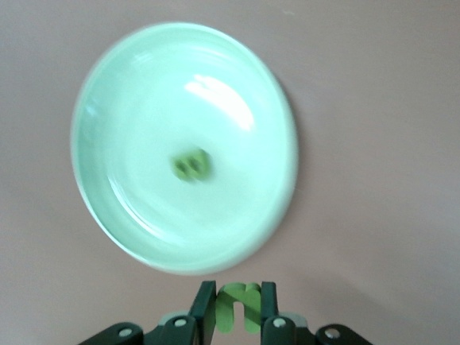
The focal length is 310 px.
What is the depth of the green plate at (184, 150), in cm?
24.7
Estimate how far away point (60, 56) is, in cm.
30.0
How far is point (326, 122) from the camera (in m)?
0.24
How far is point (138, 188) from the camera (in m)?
0.29
